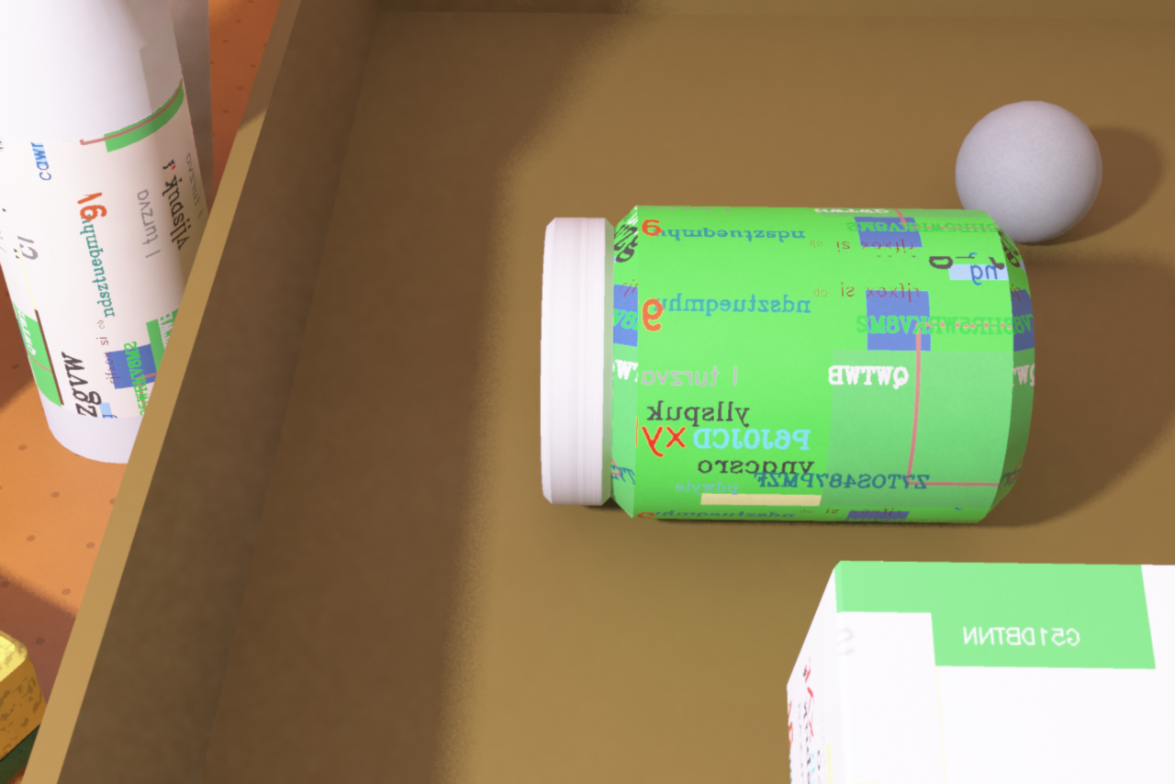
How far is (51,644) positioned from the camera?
13.89 inches

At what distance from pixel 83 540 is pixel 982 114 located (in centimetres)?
30.6

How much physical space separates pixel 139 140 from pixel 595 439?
0.116m

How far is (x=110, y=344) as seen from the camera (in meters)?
0.371

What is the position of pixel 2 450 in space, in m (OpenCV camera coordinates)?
(-0.145, 0.014, 0.399)

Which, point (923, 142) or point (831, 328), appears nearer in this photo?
point (831, 328)

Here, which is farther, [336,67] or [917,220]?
[336,67]

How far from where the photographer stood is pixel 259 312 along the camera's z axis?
372 mm

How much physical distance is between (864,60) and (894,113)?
34 mm

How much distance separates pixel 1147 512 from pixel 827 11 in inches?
9.74

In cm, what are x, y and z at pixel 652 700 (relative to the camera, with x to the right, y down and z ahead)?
(1.4, 6.5, 33.8)

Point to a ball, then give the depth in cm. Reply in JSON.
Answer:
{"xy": [1030, 170], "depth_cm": 43.4}

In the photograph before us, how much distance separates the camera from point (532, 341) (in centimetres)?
42.7

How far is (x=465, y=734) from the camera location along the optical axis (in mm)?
331

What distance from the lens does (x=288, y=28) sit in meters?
0.407

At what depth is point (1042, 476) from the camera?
0.390m

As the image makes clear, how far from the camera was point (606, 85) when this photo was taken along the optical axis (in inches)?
20.73

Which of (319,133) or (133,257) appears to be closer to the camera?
(133,257)
